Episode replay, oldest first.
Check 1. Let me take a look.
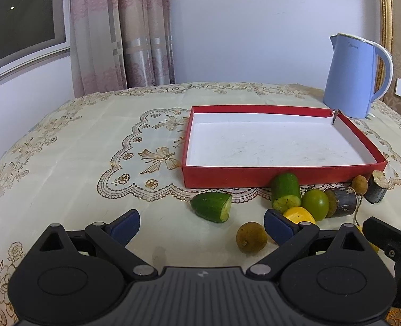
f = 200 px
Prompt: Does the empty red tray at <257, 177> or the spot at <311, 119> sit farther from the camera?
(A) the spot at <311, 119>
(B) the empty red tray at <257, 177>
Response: (A)

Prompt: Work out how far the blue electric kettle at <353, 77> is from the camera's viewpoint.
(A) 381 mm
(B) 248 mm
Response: (A)

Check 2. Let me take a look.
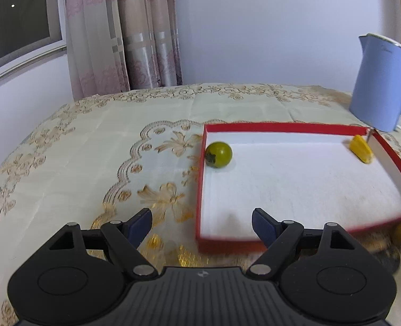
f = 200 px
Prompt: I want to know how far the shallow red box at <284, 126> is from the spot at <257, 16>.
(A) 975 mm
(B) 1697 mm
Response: (A)

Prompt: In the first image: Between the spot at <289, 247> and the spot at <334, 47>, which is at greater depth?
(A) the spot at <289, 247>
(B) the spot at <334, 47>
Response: (B)

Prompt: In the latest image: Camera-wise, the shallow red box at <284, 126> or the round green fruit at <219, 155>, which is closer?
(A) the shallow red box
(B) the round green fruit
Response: (B)

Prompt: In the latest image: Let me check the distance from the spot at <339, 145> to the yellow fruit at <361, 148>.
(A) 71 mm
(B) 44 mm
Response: (B)

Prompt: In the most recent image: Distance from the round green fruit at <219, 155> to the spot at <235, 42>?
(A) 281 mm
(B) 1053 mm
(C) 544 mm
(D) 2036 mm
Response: (B)

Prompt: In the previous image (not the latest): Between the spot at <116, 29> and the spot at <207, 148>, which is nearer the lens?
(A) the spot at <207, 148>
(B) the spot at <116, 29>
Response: (A)

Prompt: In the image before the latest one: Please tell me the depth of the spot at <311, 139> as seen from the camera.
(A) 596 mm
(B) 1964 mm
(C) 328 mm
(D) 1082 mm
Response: (C)

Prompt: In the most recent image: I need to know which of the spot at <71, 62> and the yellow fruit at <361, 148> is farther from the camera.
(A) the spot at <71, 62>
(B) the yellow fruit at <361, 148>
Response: (A)

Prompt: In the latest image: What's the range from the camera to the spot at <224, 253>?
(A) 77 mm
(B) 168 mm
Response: (B)

